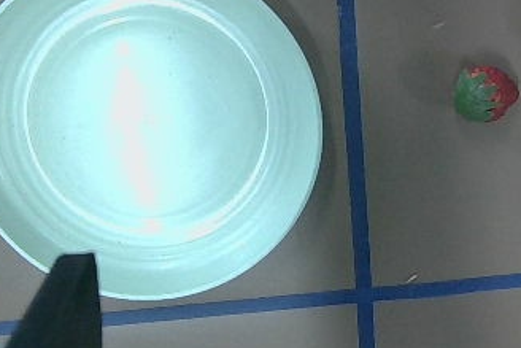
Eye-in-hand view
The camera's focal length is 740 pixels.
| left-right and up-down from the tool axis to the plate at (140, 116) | left: 90 mm / down: 32 mm |
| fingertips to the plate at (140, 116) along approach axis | 258 mm |
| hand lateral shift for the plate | left: 90 mm |
